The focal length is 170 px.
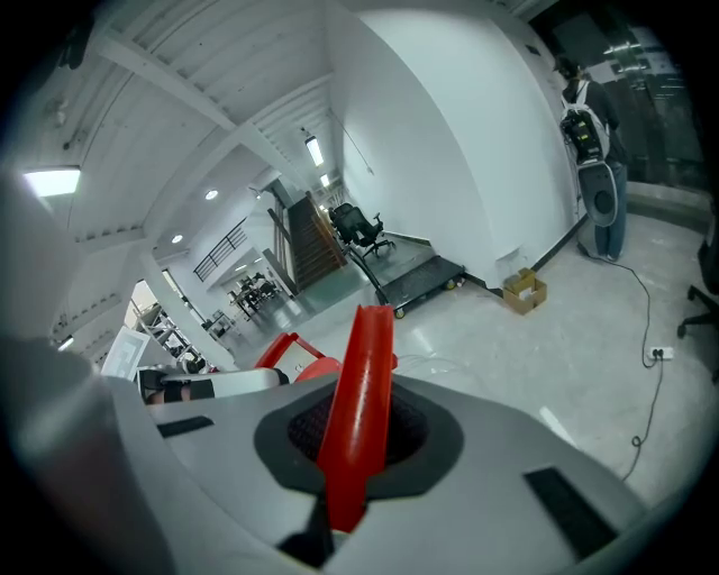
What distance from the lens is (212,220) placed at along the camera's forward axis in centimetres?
629.6

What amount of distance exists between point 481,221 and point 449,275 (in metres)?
0.626

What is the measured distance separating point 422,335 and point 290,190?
9.279 metres

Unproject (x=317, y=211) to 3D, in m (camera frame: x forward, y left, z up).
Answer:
(4.208, 1.229, 2.164)

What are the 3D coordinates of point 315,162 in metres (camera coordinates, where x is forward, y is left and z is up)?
(2.903, 0.984, 2.662)

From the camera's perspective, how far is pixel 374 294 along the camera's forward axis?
2160mm

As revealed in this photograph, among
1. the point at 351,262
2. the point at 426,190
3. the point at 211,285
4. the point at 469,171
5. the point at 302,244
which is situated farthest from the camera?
the point at 211,285

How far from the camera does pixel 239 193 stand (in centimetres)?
613.0

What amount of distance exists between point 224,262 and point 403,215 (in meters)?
9.038

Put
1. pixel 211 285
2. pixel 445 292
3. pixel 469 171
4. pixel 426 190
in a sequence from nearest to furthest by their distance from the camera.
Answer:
pixel 469 171
pixel 426 190
pixel 445 292
pixel 211 285

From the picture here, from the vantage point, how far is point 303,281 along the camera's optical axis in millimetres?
4152

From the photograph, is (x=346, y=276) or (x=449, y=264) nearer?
(x=449, y=264)

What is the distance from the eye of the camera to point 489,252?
3.462 feet

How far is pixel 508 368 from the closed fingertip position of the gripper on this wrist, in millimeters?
1101

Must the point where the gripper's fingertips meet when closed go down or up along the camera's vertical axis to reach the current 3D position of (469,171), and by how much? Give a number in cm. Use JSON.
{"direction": "up", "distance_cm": 79.1}

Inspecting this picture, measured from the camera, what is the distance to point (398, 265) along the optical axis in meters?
2.090

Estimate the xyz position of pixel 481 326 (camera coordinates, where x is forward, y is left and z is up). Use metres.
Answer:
(1.078, -0.856, -0.245)

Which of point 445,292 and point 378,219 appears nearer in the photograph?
point 445,292

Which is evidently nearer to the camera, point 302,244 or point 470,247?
point 470,247

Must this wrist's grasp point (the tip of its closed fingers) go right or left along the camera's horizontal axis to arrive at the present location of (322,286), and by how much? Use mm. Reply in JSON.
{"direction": "left", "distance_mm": 782}

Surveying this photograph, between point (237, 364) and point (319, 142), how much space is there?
14.879 feet

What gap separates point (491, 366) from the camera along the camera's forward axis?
0.813 meters

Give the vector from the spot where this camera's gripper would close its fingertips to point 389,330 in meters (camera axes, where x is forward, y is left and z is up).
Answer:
(0.022, -0.027, 0.023)

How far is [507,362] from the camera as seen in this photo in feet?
2.520

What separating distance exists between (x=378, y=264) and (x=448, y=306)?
1435 mm

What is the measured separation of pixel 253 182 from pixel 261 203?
128.24 inches

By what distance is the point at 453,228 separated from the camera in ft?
4.439
